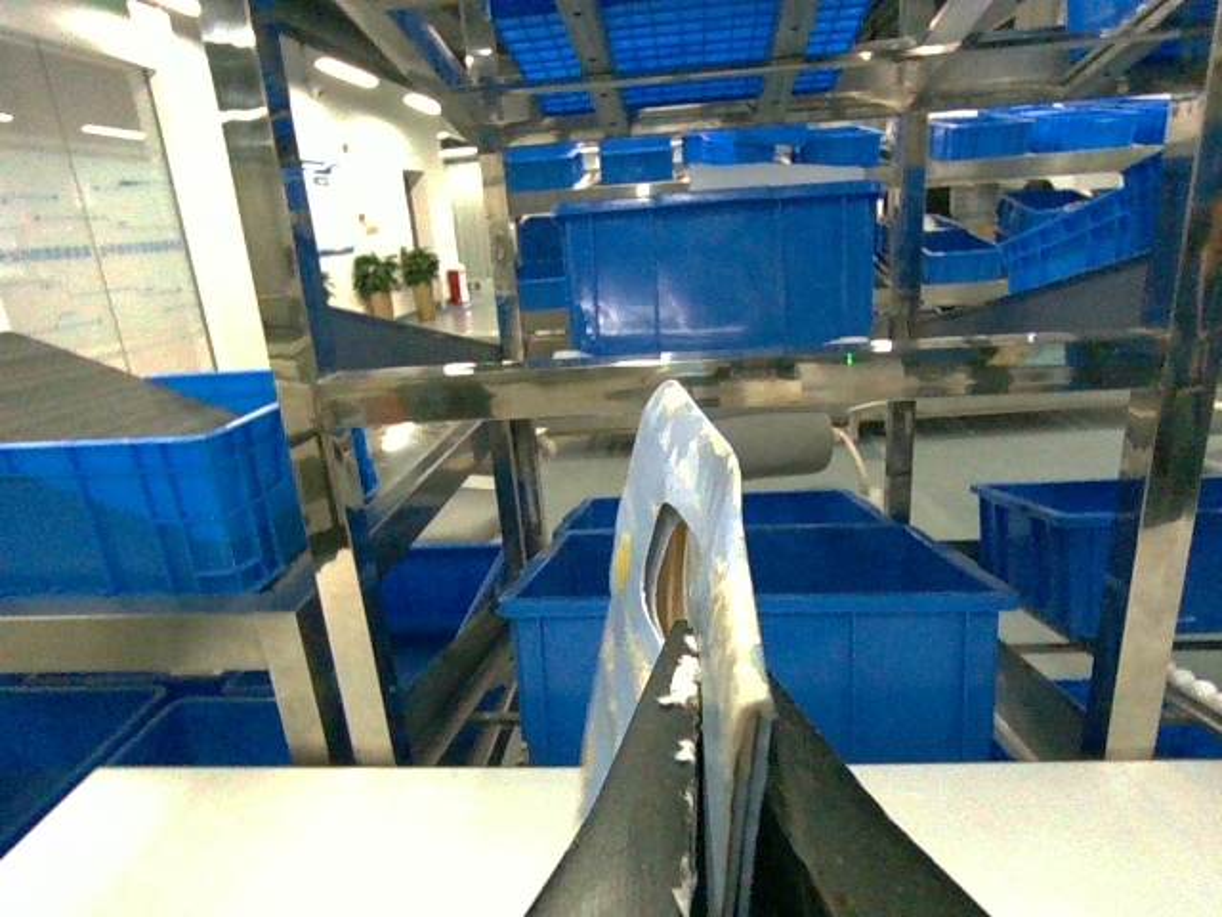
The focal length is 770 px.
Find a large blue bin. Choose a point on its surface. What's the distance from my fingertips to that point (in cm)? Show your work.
Where the fingertips would meet: at (699, 647), depth ≈ 10.0 cm
Large blue bin: at (760, 268), depth ≈ 81.5 cm
Forward = object depth - fingertip depth = 81.5 - 10.0 = 71.5 cm
Right of the fingertips ≈ 12.7 cm
Down from the fingertips ≈ -24.2 cm
Distance = √(forward² + right² + down²) = √(71.5² + 12.7² + (-24.2)²) = 76.5 cm
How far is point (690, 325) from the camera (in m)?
0.833
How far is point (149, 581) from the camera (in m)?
0.706
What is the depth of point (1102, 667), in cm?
62.4
